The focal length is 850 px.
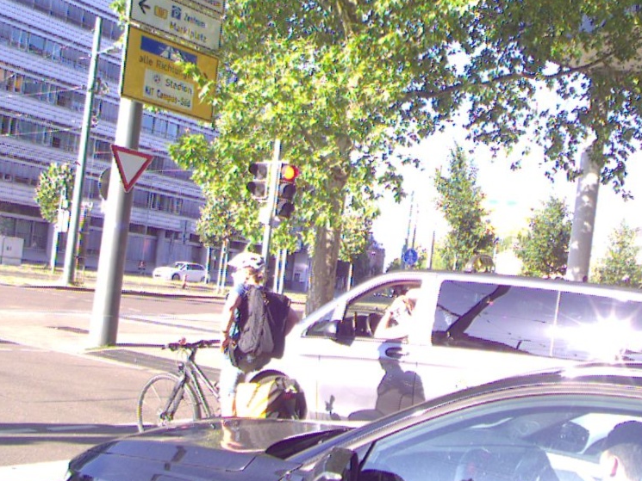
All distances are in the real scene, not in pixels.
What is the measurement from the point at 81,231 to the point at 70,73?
1652 inches

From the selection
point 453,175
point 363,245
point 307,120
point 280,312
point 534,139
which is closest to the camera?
point 280,312

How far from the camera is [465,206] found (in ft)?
122

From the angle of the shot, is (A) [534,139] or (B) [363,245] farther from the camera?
(B) [363,245]

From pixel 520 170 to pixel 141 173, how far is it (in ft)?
25.1

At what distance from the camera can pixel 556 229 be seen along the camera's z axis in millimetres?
43273

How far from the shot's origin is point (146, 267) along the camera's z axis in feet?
257

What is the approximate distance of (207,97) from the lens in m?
16.1

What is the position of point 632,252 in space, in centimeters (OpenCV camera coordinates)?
(1975, 72, 5264)

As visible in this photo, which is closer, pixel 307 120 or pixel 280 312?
pixel 280 312

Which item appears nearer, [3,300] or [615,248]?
[3,300]

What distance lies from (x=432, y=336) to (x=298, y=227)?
8.64 metres

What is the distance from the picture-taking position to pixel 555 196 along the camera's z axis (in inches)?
1780

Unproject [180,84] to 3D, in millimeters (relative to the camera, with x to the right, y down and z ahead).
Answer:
(-2469, -2663, 15660)

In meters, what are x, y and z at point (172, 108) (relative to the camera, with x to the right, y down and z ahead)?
(-2.60, -2.24, 15.54)

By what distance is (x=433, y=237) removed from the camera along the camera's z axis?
56063mm

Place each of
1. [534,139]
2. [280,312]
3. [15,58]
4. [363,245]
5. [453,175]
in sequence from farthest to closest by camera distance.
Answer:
[15,58] → [363,245] → [453,175] → [534,139] → [280,312]

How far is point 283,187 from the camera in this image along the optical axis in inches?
514

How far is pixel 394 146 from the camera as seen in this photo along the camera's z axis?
52.9ft

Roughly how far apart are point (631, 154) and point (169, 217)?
62892mm

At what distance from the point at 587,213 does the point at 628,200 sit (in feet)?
35.4

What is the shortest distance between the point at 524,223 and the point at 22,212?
136 feet

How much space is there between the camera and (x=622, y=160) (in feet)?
64.7
